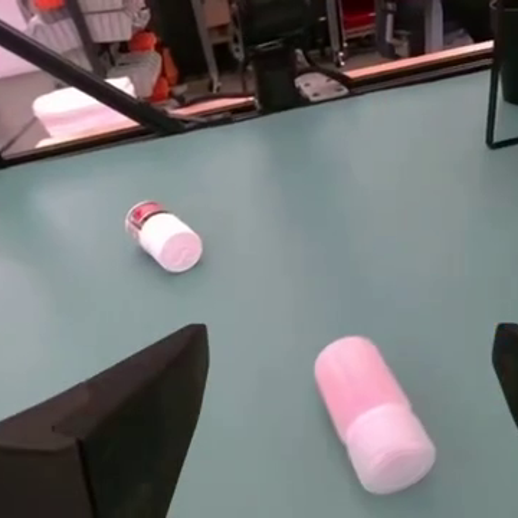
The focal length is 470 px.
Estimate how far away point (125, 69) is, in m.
2.474
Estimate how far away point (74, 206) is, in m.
0.459
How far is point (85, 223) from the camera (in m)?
0.427
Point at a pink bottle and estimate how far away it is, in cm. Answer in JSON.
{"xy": [379, 426], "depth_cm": 18.2}
